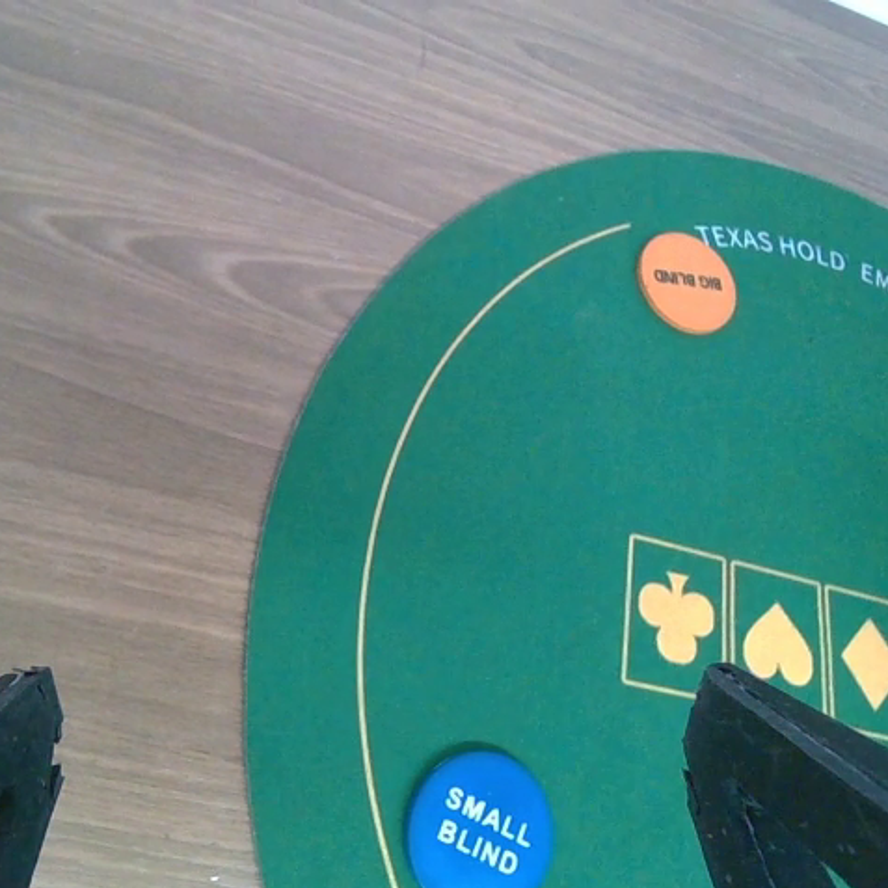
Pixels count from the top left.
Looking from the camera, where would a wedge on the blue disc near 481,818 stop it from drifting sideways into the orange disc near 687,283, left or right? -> right
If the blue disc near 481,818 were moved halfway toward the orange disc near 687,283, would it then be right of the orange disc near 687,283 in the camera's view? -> no
